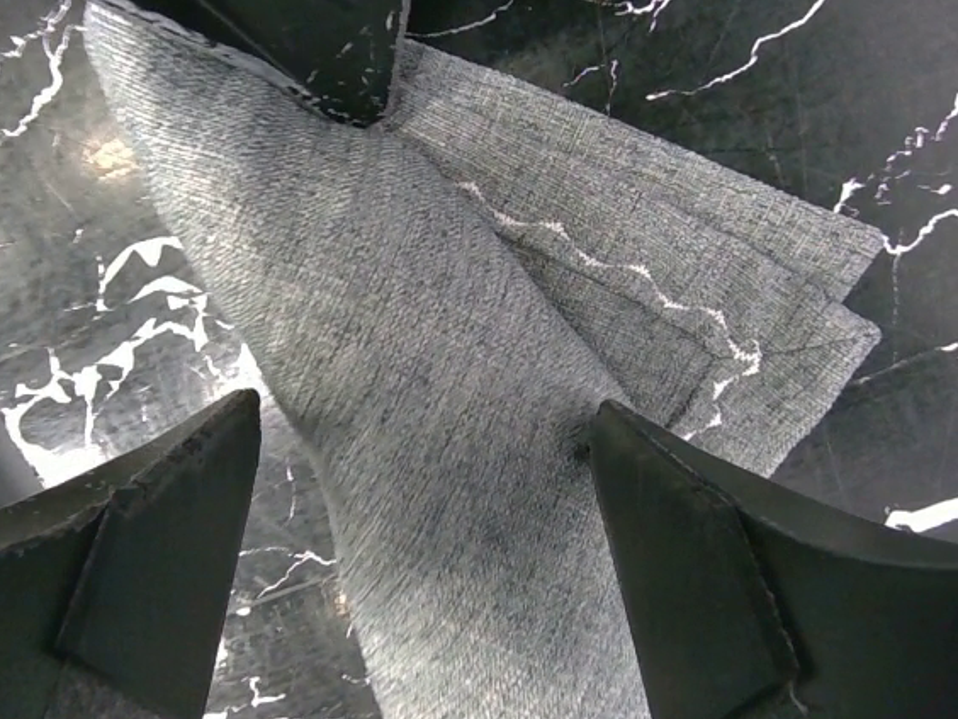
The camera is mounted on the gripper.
[request] To get my fingers lined up with the large dark charcoal-grey cloth napkin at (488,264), which way and how far do I move sideways? Answer in centimeters.
[reply] right by 1.5 centimetres
[request] Forward distance along the tool axis, fingertips to the large dark charcoal-grey cloth napkin? Answer in centimeters.
[reply] 2.1 centimetres
